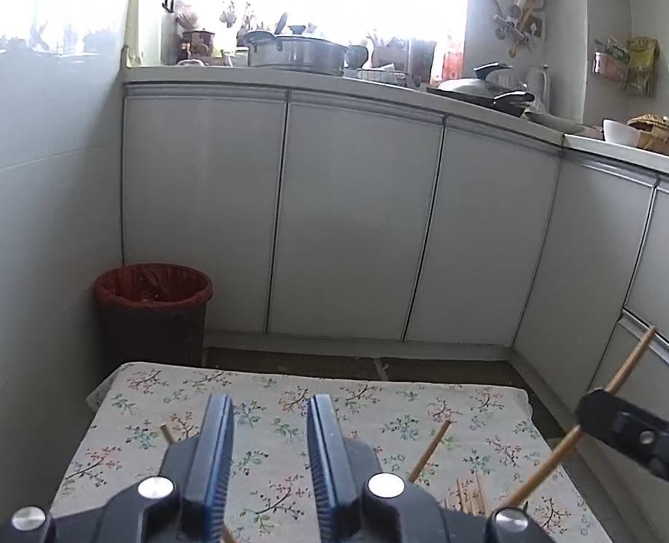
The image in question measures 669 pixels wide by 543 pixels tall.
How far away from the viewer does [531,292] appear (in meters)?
1.225

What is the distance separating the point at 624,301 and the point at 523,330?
1.470ft

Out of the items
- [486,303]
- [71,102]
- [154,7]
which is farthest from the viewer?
[486,303]

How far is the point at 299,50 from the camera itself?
3.070 feet

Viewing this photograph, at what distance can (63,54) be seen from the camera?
530 mm

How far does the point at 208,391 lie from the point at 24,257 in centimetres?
34.9

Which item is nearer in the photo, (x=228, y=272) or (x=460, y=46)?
(x=228, y=272)

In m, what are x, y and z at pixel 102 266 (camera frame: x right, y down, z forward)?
(-0.522, -0.018, 0.853)

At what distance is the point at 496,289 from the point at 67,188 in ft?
3.730

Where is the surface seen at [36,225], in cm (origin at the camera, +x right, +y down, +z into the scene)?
(-45.9, -8.2, 53.5)

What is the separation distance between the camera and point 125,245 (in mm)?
983

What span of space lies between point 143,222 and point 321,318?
0.536m

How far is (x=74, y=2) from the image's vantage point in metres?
0.515

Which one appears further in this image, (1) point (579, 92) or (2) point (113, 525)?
(1) point (579, 92)

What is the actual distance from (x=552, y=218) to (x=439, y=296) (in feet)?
1.415

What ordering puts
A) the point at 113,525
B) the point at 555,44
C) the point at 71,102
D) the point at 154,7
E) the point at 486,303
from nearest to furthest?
the point at 113,525
the point at 71,102
the point at 154,7
the point at 486,303
the point at 555,44

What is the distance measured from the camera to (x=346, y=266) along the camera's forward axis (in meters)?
1.102

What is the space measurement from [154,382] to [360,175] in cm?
71.5

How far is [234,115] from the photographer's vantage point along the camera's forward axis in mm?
921

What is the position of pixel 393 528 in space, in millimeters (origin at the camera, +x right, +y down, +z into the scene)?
(12, 46, 66)

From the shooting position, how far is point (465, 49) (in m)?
1.462

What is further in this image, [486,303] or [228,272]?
[486,303]

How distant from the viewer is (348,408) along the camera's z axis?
0.525 meters
